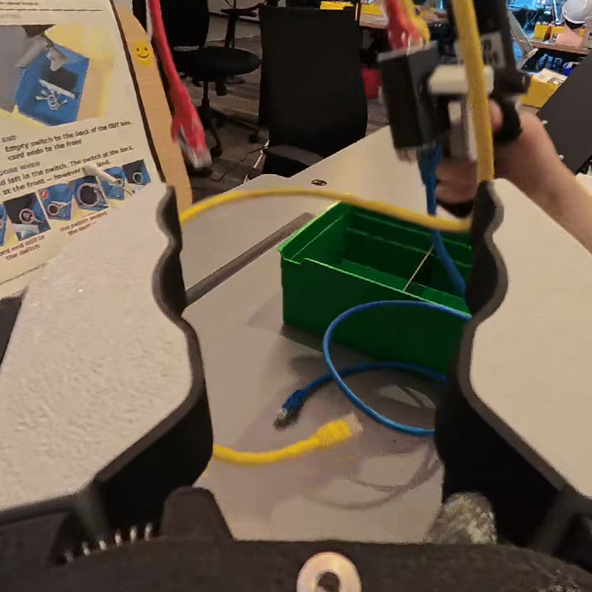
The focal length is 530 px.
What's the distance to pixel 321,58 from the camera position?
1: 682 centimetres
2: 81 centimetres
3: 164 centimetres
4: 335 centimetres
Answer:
3
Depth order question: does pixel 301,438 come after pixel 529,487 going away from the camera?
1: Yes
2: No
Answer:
1
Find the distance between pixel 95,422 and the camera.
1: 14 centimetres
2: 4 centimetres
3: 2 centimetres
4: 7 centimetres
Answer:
4
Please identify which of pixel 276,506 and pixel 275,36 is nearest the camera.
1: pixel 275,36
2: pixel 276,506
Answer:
2
